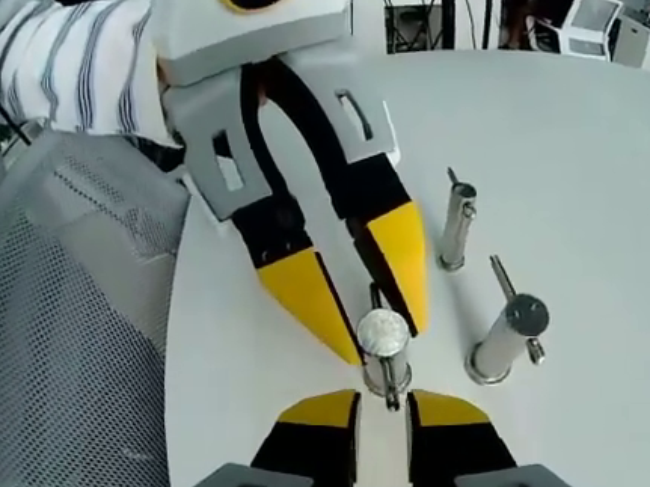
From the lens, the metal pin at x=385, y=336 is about 10.8 centimetres away.
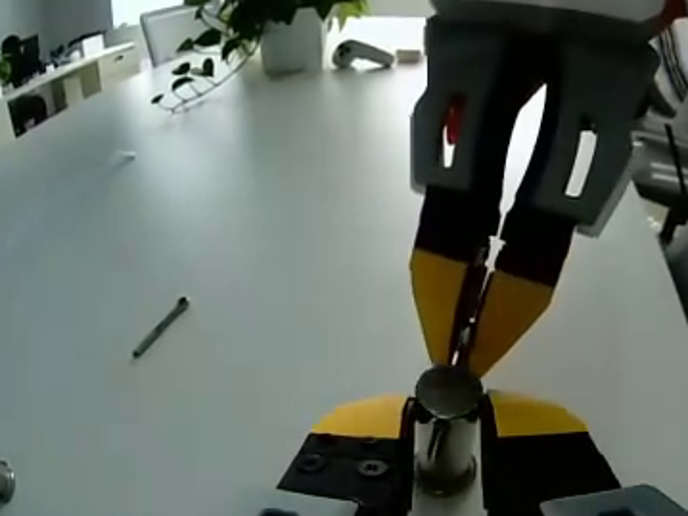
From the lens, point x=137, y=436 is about 17.3 centimetres away.
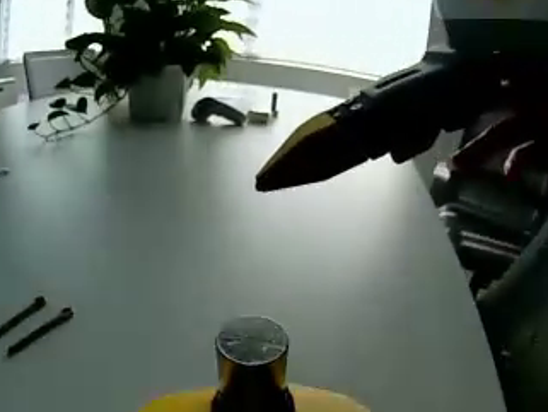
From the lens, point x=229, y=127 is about 77.0 centimetres away.
